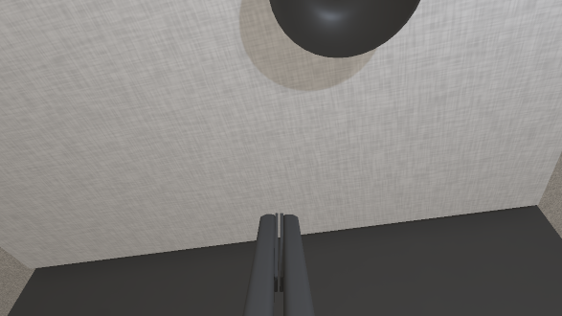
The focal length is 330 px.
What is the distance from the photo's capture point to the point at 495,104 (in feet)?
1.63

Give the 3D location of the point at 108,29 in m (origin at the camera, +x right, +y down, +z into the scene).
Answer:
(-0.219, -0.163, 0.423)

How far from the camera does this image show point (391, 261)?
2.130 ft

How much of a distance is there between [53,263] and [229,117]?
24.59 inches

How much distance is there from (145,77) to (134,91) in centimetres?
3.1

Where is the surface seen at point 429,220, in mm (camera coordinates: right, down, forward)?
(308, 130, 698)

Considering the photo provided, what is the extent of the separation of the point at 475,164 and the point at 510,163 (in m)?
0.06

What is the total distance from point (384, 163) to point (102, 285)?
667mm

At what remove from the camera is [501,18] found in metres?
0.41

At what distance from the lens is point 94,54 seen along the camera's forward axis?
445 millimetres

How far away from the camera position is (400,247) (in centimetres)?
66.7

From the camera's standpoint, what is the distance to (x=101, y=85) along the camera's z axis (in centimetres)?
47.6

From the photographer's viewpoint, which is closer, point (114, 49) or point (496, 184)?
point (114, 49)

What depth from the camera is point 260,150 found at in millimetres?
557

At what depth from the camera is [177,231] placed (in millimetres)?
705

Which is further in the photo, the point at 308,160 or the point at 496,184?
the point at 496,184

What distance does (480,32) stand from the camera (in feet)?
1.40

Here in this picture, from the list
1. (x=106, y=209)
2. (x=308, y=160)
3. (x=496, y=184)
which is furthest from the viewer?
(x=106, y=209)

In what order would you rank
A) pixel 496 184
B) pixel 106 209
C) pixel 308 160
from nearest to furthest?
pixel 308 160 < pixel 496 184 < pixel 106 209

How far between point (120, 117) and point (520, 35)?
0.57m

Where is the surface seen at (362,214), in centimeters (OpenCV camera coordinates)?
(16.2, 11.4, 66.8)

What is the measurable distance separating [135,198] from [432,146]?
54.2cm
